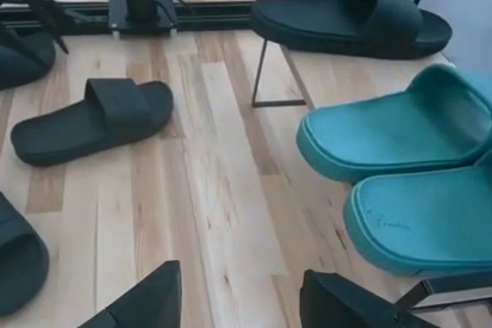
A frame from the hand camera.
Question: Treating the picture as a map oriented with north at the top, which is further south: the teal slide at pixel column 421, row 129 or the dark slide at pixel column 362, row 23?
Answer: the teal slide

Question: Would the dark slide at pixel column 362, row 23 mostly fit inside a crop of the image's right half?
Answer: yes

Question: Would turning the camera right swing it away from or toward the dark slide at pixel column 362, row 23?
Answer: toward

